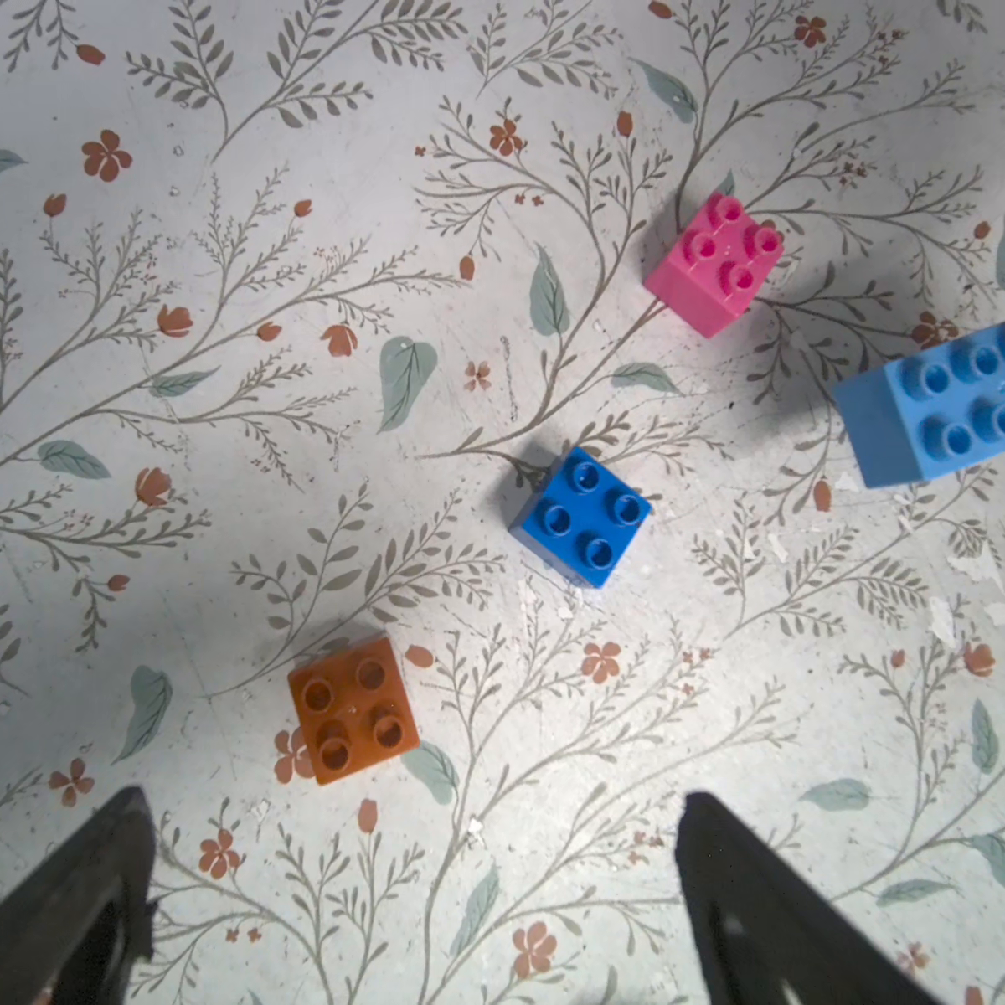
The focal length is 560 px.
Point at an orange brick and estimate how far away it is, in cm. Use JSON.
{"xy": [351, 699], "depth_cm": 16.5}
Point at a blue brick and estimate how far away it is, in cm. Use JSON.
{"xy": [987, 392], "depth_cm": 15.3}
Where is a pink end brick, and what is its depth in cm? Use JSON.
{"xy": [708, 277], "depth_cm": 19.2}
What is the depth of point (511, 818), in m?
0.18
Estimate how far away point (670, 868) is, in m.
0.19
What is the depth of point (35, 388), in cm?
18.4
